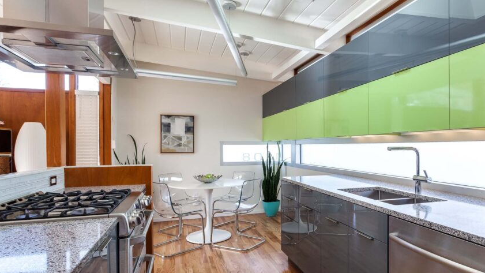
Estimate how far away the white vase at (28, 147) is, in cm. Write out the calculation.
Edges: (29, 122), (30, 171)
Actual size: about 35.4 cm
Size in the image = sqrt((30 - 29)^2 + (171 - 122)^2) = 49 px
Focal length: about 280 px
Depth = focal length * actual size / size in the image = 280 * 35.4 / 49 = 202.3 cm
